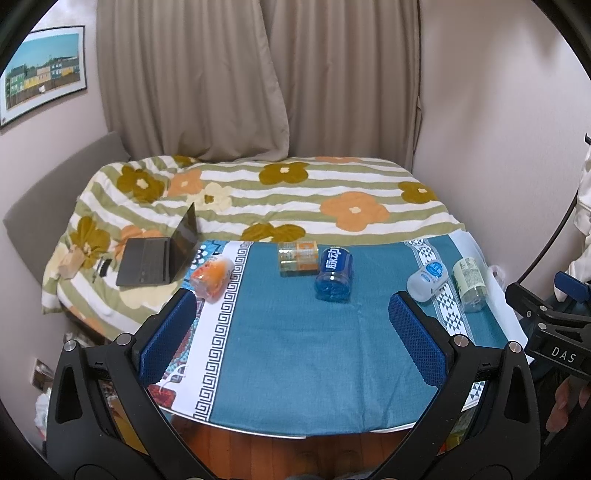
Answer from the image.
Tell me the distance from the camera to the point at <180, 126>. 4.2 feet
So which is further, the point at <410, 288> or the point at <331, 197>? the point at <331, 197>
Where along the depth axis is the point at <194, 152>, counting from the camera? 4.8 feet
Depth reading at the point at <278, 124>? 4.0 feet
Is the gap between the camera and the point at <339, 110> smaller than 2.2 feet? no
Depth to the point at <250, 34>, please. 3.0 feet
